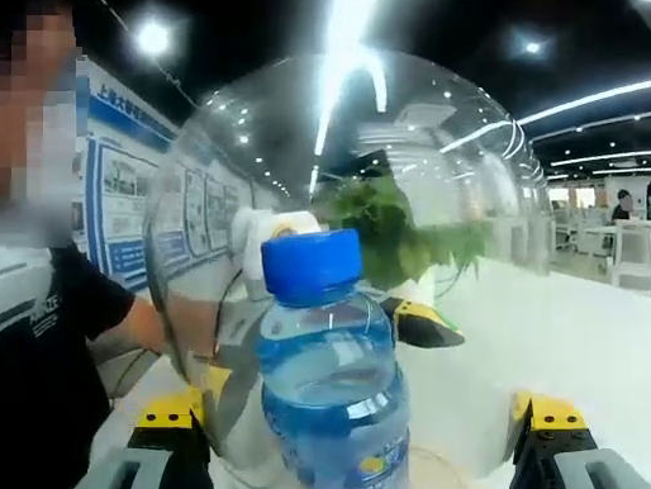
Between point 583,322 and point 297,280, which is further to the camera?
point 583,322

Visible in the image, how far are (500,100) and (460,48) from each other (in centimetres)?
131.5

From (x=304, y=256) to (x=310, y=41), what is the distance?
284.3cm

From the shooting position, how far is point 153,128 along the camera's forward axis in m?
2.32

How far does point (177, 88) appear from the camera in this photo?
2510 millimetres

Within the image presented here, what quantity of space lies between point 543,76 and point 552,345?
11.592 ft

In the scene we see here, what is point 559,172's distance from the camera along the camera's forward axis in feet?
12.77

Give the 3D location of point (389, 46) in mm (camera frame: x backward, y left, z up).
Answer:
(-2183, -569, 2092)

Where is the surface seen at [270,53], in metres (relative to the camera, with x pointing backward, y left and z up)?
(-2.246, 0.643, 1.988)

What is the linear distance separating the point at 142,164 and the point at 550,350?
3.02m

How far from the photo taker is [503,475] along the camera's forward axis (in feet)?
0.42

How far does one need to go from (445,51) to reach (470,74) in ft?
1.83

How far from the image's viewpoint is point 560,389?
20.0 cm

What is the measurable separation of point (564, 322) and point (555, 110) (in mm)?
4191

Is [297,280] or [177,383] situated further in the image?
[177,383]

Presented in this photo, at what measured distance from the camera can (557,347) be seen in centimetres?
28.8

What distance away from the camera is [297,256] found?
9.3cm

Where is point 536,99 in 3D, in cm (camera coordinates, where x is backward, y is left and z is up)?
(-244.9, -278.4, 213.9)

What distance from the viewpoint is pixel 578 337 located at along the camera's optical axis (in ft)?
0.95

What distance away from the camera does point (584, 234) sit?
3.08 meters
